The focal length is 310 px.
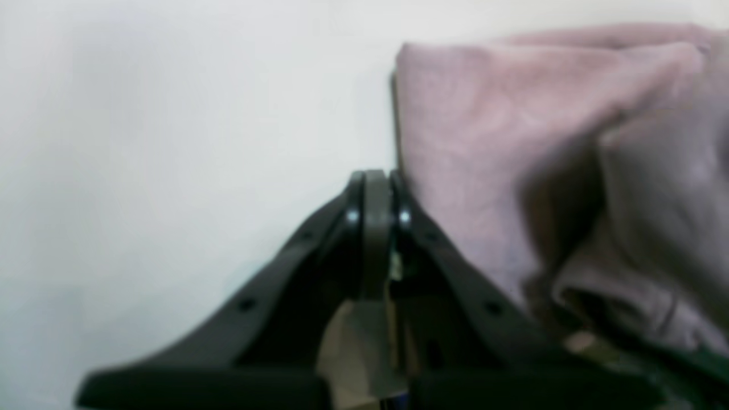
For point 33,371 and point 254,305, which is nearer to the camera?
point 254,305

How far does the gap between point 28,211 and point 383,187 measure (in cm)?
11.0

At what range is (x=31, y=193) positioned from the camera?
93 mm

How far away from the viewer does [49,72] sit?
8.6 centimetres

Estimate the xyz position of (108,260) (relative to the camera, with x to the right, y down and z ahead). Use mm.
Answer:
(-88, 18, 103)

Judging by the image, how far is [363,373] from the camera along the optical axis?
150 millimetres

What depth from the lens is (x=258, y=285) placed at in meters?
0.068

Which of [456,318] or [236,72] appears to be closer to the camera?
[456,318]

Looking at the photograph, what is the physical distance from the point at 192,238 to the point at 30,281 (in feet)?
0.170

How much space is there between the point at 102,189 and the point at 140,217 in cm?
1.4

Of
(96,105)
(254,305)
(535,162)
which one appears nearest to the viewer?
(254,305)

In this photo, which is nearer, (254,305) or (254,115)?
(254,305)

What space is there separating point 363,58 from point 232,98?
4.7 centimetres

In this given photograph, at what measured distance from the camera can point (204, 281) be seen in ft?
0.375

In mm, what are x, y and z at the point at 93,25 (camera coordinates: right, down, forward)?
(-79, -52, 86)

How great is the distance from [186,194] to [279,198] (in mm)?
30

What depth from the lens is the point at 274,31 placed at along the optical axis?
0.099 metres

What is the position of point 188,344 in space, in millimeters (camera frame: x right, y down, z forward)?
(-32, 24, 53)

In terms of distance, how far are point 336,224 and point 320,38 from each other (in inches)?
2.47

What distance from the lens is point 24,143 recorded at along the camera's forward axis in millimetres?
89

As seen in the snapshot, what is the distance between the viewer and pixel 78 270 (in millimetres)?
101

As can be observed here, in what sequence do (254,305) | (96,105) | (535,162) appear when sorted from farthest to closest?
(535,162), (96,105), (254,305)

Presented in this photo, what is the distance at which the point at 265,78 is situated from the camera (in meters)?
0.102
